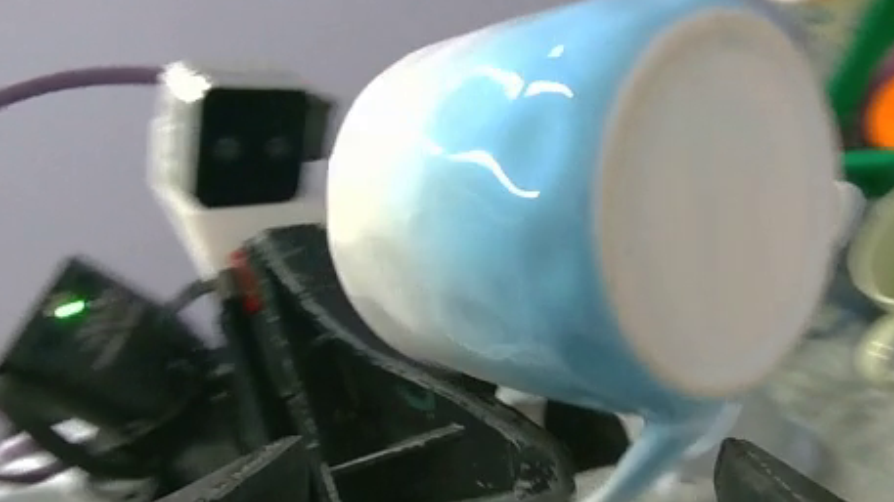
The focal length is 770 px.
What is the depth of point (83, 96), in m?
0.628
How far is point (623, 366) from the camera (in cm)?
13.3
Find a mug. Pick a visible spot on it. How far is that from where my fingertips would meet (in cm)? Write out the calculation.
Where the fingertips would meet: pixel (511, 456), depth ≈ 14.9 cm
Mug: pixel (583, 213), depth ≈ 12.3 cm
Forward = object depth - fingertip depth = 12.3 - 14.9 = -2.6 cm
Right of the fingertips ≈ 1.2 cm
Down from the fingertips ≈ -4.2 cm
Straight-line distance = √(forward² + right² + down²) = √((-2.6)² + 1.2² + (-4.2)²) = 5.1 cm
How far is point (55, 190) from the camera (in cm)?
64.5
